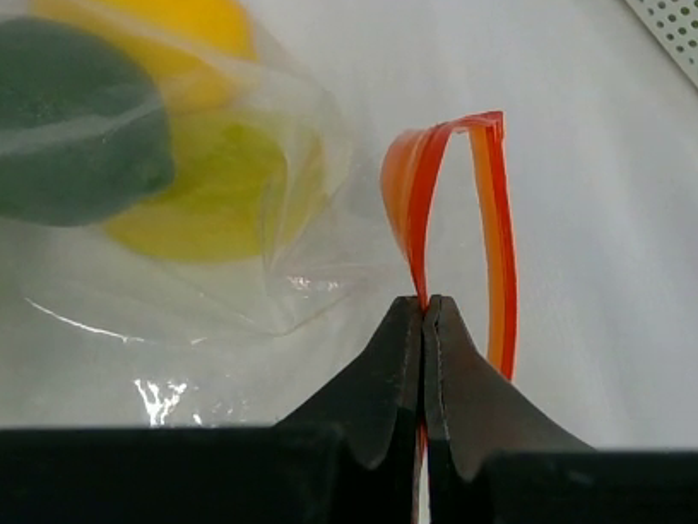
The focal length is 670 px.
From the viewpoint of this photo, the spot at pixel (48, 103) is 234 mm away.
Relative to the camera, the spot at pixel (644, 302) sits at a depth of 397 mm.
The spot at pixel (327, 350) sits 318 mm from the camera.
The z-distance from the camera to the spot at pixel (82, 204) is 245 mm.
The spot at pixel (558, 252) is at a depth of 379 mm.
In the real scene, the spot at pixel (327, 350) and the spot at pixel (558, 252) are separated by 152 mm, point to point.
Of the spot at pixel (204, 389) and the spot at pixel (462, 336), the shallower in depth is the spot at pixel (462, 336).
